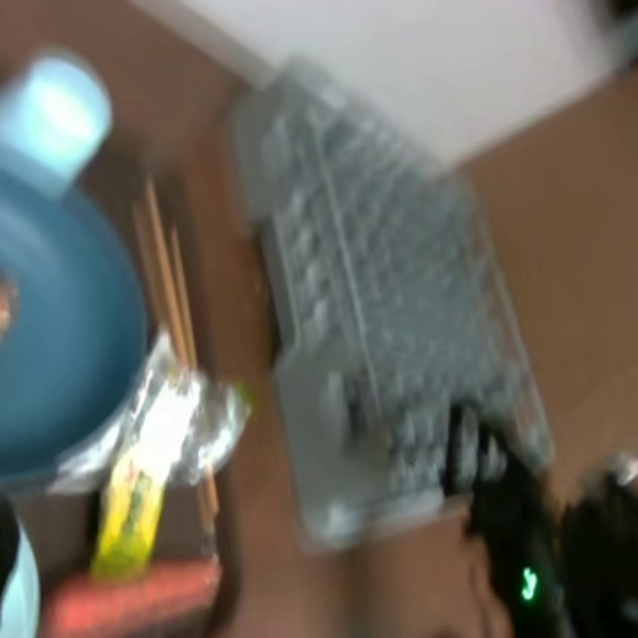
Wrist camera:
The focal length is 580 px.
1. Tool tip moves 60 centimeters along its heading. Still short of the light-blue cup @ (34,132) afterwards? Return a boolean.
False
2. How far should the hand move laterally to line up with the light-blue cup @ (34,132)? [centimeters]
left 15.9
3. Homework: given the wrist camera view, must the robot's hand move up or down to point directly at the light-blue cup @ (34,132)?
up
